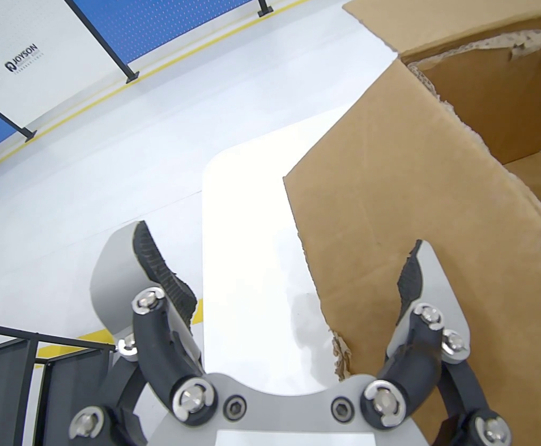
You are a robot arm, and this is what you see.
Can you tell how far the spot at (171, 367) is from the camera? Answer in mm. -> Looks like 70mm.
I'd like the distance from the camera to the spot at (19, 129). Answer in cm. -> 267.4cm or so.
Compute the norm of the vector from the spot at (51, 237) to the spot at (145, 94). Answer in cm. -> Estimated: 135.7cm.
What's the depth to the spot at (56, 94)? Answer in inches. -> About 98.9in.
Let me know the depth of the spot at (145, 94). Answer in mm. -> Depth: 2208mm.
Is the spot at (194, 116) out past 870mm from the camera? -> Yes
